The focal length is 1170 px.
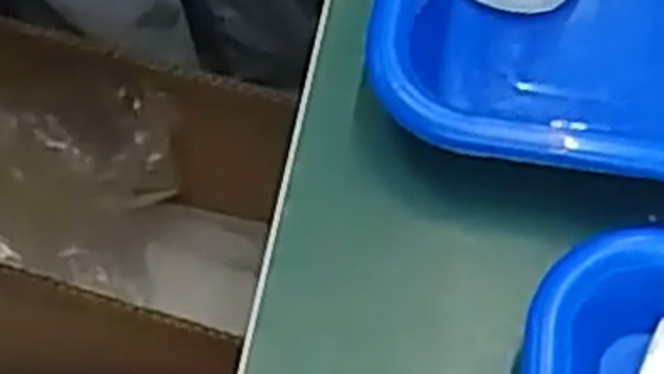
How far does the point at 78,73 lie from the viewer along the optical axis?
0.790 meters

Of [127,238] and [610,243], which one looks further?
[127,238]

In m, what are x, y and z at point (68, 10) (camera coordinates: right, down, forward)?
(-0.156, -0.104, 0.704)

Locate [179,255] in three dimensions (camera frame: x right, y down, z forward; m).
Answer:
(-0.121, 0.054, 0.930)

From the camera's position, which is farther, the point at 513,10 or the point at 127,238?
the point at 127,238

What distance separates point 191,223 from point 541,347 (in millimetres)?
678

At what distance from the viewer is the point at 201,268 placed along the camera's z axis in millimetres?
932

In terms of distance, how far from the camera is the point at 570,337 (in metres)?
0.290

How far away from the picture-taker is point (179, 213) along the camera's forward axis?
0.944 m

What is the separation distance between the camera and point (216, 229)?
94.8cm

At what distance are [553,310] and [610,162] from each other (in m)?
0.043

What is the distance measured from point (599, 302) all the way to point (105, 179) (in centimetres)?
52.9

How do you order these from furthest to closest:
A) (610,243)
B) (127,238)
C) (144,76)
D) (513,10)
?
(127,238), (144,76), (513,10), (610,243)

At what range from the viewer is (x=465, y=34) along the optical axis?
35.3cm

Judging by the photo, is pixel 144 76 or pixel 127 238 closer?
pixel 144 76

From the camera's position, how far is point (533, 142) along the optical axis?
30.2cm

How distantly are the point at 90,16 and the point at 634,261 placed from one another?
0.491m

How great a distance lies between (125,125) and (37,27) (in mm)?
103

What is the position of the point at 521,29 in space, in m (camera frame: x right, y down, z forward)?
(0.056, -0.046, 0.348)

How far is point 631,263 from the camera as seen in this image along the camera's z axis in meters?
0.290

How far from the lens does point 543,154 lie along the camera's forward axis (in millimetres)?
300

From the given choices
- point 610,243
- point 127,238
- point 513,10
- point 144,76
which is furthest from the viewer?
point 127,238
